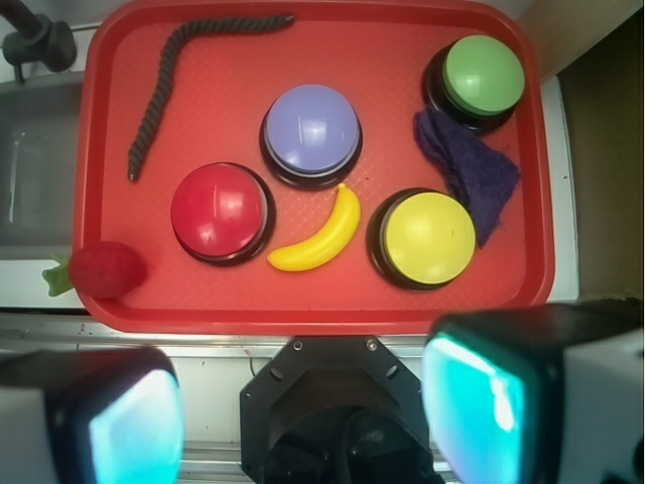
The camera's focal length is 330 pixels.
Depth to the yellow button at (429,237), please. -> 9.7 inches
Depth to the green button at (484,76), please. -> 10.2 inches
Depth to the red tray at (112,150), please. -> 11.1 inches
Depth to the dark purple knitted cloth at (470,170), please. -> 10.7 inches
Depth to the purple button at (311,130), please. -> 9.9 inches
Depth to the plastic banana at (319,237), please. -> 10.3 inches
